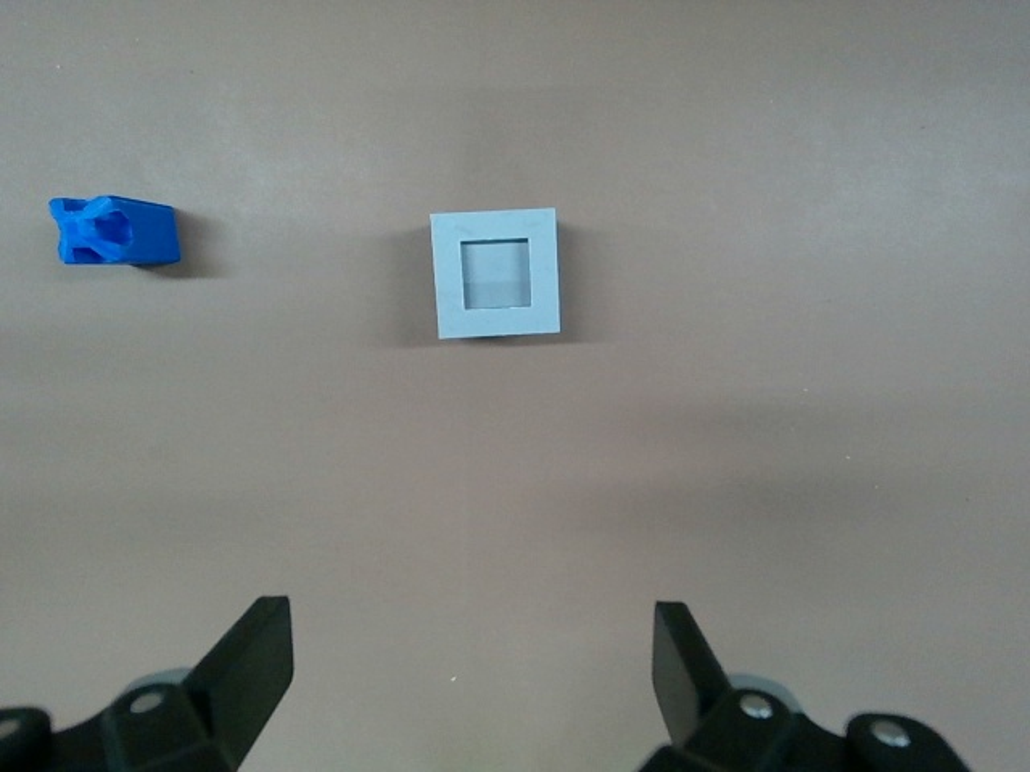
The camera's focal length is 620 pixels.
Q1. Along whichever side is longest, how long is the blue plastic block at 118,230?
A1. 3.4 inches

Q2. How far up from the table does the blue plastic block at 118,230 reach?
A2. 3.5 inches

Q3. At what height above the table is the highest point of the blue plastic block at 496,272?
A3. 3.2 inches

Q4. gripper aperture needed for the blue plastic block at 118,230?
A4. 1.9 inches

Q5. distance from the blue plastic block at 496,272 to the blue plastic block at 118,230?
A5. 10.9 inches

